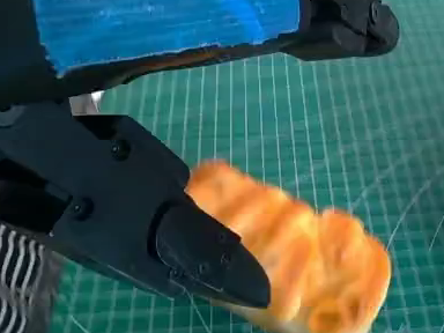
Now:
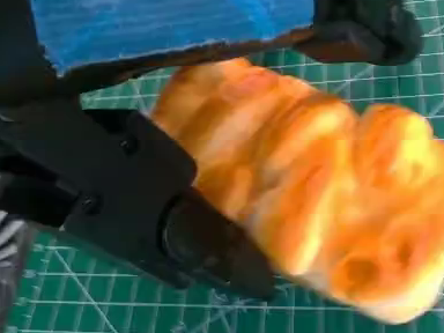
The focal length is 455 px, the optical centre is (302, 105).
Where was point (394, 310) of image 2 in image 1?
out of view
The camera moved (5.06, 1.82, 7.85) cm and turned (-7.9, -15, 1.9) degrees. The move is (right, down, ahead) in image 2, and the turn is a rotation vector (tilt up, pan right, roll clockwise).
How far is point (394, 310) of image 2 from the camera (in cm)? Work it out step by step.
Same point in image 1: out of view, so can't triangulate
Depth ≈ 11.7 cm
